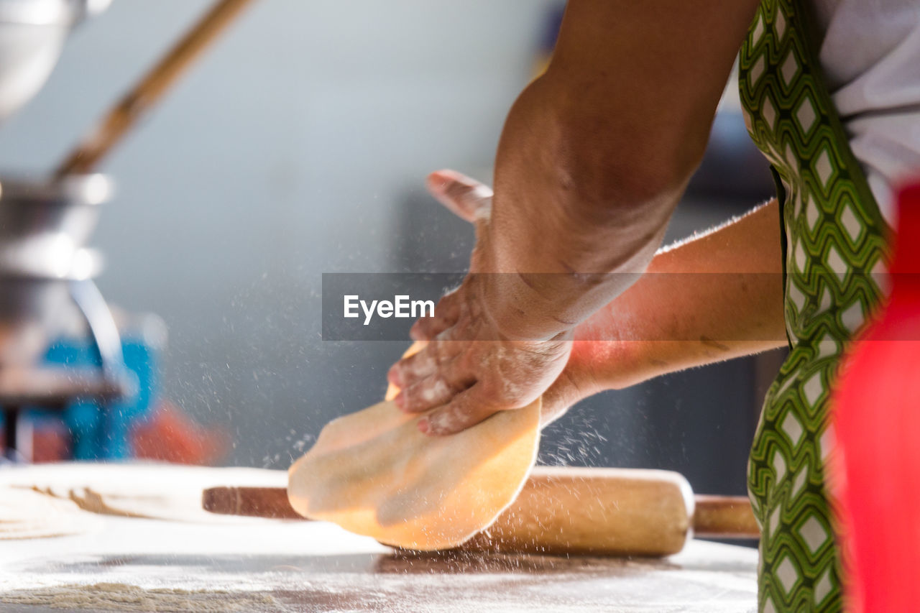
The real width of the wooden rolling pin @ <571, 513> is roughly 57mm.
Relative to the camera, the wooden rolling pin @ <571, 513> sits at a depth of 1017mm.
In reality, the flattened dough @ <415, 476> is 167mm wide.
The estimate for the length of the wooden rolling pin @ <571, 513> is 403mm.
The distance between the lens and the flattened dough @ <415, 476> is 959mm.
